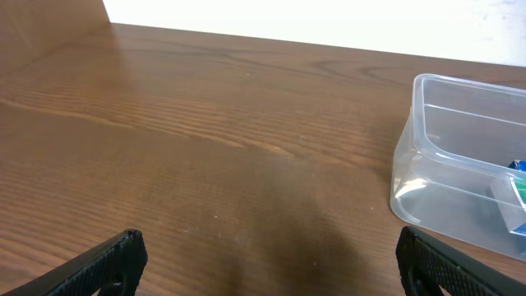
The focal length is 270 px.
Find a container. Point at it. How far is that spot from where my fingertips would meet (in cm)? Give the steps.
Where the fingertips would meet: pixel (263, 243), depth: about 9.5 cm
Container: pixel (463, 141), depth: about 30.6 cm
Ahead = object depth - fingertip depth = 30.6 - 9.5 = 21.1 cm
Right of the fingertips: about 23.0 cm
Down from the fingertips: about -4.3 cm
Total distance = sqrt(ahead^2 + right^2 + down^2) = sqrt(21.1^2 + 23.0^2 + (-4.3)^2) = 31.5 cm
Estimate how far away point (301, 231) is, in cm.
25.5
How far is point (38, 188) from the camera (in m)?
0.284
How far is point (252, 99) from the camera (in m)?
0.418
